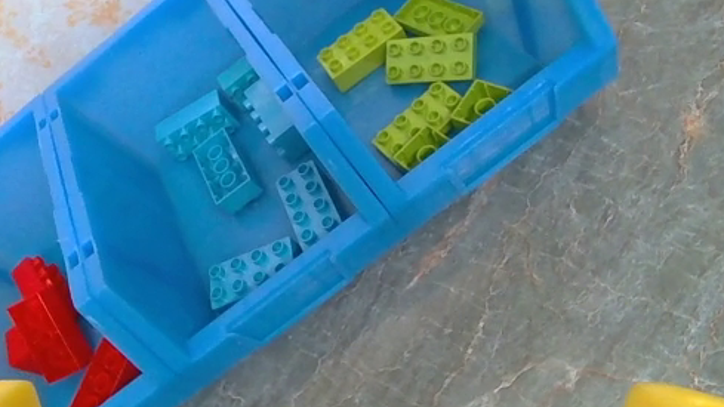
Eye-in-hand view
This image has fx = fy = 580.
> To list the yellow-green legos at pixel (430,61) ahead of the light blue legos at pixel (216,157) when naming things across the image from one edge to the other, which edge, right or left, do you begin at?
right
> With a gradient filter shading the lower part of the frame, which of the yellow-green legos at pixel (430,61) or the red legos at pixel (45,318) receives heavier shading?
the red legos
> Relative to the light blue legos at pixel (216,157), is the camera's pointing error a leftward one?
no
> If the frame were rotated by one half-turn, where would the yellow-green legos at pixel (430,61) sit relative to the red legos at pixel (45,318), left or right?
left
